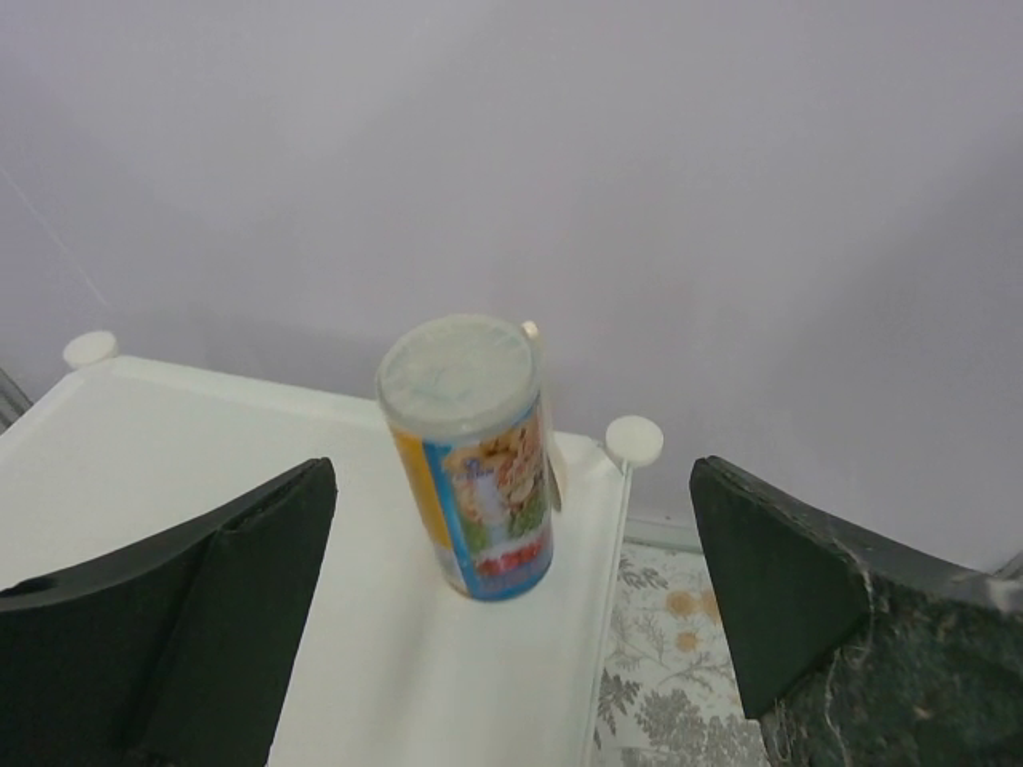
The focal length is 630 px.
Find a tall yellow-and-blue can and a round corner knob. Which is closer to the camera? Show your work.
Tall yellow-and-blue can: pixel (472, 464), depth ≈ 24.1 cm
Round corner knob: pixel (635, 440), depth ≈ 38.6 cm
Comparison: 24.1 < 38.6
Closer to the camera: tall yellow-and-blue can
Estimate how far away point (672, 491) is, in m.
0.67
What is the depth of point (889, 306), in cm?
46.3
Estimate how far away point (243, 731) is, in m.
0.10
